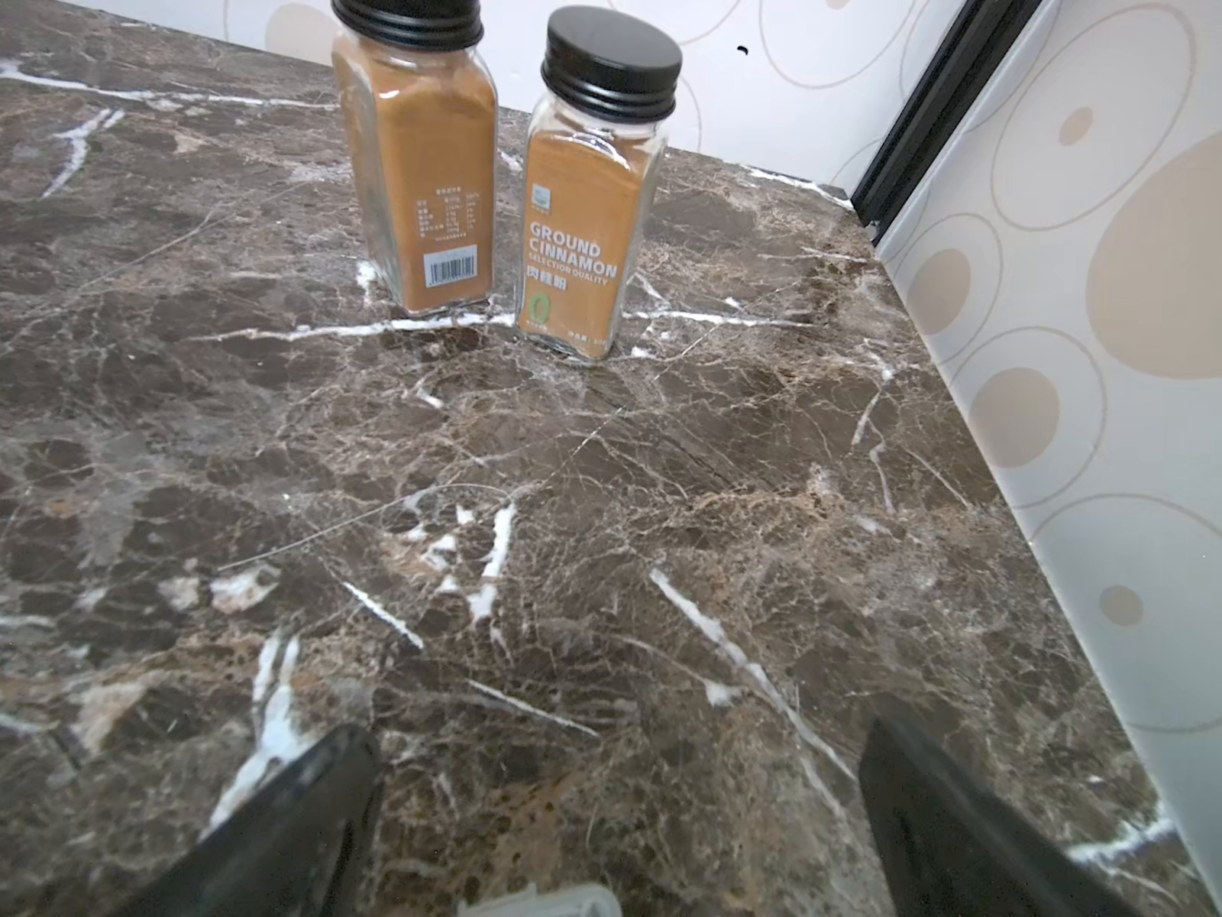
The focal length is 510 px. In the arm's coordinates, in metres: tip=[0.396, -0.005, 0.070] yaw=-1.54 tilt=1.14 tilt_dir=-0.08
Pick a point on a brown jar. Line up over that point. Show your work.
Brown jar: pixel (611, 65)
Spot straight below the gripper: (573, 792)
Error right in the picture ≈ -0.019 m (measured in the arm's xy plane; from this camera angle, the point appears right of the landing spot)
Error up in the picture ≈ 0.151 m
Picture right, in the arm's axes = (cos(yaw), sin(yaw)) = (cos(-1.54), sin(-1.54)) = (0.031, -1.000)
Picture up, in the arm's axes = (-sin(yaw), cos(yaw)) = (1.000, 0.031)
Move = error right × picture right + error up × picture up = -0.019 × (0.031, -1.000) + 0.151 × (1.000, 0.031) = (0.150, 0.024) m
New position = tip + move = (0.396, -0.005) + (0.150, 0.024) = (0.546, 0.019) m
Length of the move = √(0.150² + 0.024²) = 0.152 m
Lined up already (within 0.02 m)? 0.152 ≥ 0.02, so no
